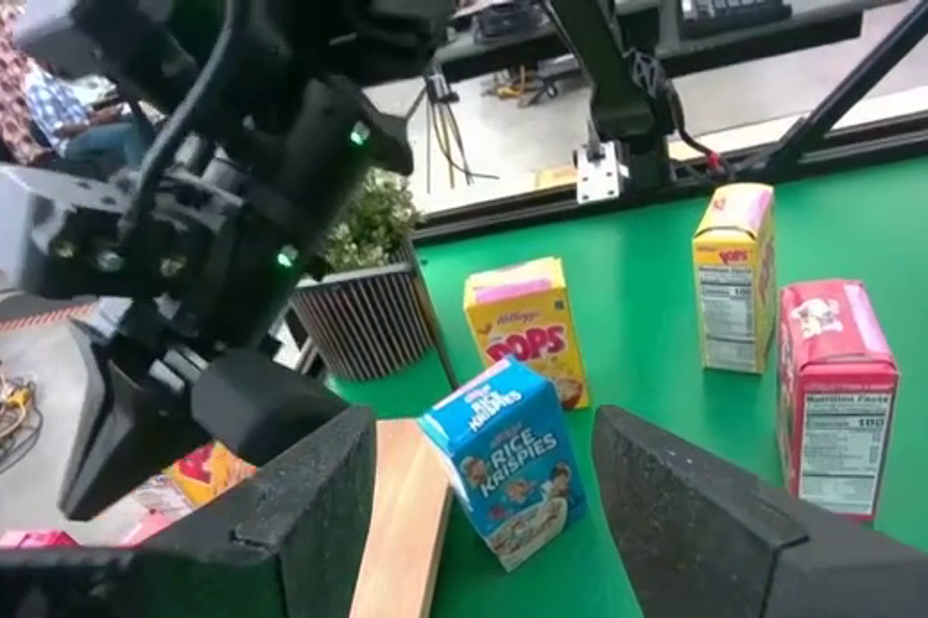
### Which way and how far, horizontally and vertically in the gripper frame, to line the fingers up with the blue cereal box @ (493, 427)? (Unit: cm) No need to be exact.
Move the gripper 2 cm to the right and 10 cm down.

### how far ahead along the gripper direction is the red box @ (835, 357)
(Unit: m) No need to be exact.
0.16 m forward.

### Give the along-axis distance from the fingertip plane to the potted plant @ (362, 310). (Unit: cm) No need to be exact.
The potted plant @ (362, 310) is 41 cm ahead.

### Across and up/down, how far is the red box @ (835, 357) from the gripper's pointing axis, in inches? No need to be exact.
The in-plane displacement from the gripper axis to the red box @ (835, 357) amounts to 7 in to the right and 2 in down.

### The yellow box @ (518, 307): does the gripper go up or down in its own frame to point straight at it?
In the tool frame, the vertical direction toward the yellow box @ (518, 307) is down.

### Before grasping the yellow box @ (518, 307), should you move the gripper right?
yep

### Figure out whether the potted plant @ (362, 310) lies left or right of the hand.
I'd say left.

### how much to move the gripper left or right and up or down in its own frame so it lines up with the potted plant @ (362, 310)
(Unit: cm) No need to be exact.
The sideways and vertical offset from the gripper's axis to the potted plant @ (362, 310) is 8 cm to the left and 11 cm down.

